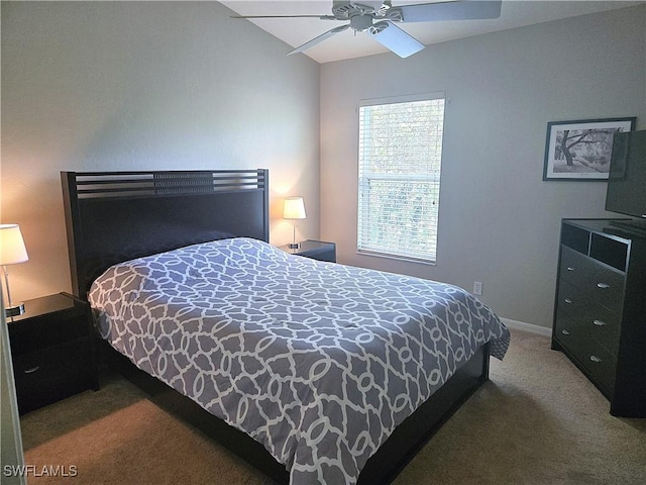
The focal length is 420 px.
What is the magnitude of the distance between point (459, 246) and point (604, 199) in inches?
47.0

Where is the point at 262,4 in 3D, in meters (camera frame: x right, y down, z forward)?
(-0.49, -1.94, 3.46)

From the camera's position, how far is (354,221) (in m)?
4.68

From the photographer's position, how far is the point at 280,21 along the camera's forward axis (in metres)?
3.74

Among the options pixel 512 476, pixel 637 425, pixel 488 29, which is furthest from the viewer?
pixel 488 29

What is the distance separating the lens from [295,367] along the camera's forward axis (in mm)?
1750

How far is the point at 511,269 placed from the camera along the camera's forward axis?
3697 mm

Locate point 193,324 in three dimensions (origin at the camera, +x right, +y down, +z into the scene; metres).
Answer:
(-0.67, 0.43, 2.20)

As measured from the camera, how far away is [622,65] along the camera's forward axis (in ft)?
9.84

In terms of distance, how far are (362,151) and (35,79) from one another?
288 cm

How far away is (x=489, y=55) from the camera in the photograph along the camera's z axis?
355 cm

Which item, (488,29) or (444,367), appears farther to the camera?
(488,29)

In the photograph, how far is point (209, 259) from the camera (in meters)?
3.11

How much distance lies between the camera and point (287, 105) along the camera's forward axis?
4.32 meters

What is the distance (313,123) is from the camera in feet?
15.3

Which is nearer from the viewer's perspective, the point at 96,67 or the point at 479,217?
the point at 96,67

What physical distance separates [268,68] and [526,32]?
2249 millimetres

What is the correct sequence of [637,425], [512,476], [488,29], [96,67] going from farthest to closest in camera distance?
[488,29]
[96,67]
[637,425]
[512,476]

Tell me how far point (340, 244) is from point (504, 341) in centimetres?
234

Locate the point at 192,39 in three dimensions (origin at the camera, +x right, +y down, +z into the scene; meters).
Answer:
(-1.06, -1.64, 3.42)

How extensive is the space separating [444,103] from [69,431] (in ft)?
12.2

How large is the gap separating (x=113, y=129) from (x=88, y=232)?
77cm
